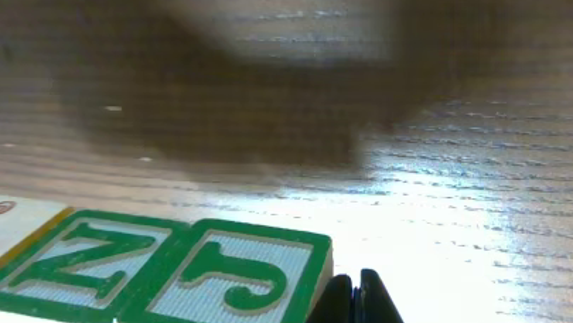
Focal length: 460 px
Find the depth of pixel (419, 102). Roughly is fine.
11cm
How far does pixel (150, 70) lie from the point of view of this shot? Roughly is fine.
14cm
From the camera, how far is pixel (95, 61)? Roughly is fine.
14cm
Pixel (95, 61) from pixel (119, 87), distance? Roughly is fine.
1cm
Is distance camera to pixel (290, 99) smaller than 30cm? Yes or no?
yes
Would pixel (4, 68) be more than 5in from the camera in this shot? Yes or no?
yes
